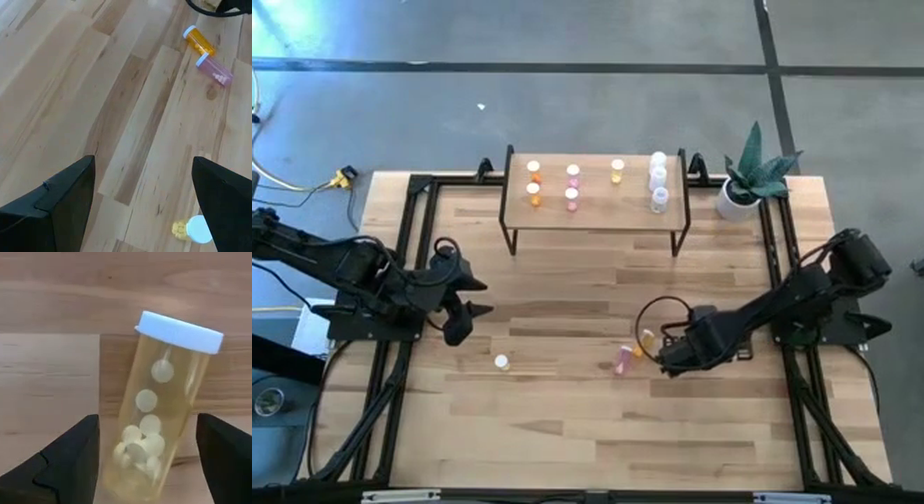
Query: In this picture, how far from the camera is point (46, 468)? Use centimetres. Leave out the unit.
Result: 6.6
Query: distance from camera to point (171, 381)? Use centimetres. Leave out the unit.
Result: 10.5
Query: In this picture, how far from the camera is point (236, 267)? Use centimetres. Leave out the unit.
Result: 10.7
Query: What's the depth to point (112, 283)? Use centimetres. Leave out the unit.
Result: 10.3
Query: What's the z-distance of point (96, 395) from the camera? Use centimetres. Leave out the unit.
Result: 11.2
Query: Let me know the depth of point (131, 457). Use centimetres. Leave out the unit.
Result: 10.9
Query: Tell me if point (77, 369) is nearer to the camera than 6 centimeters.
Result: No.
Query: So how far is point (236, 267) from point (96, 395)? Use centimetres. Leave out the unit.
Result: 7.0
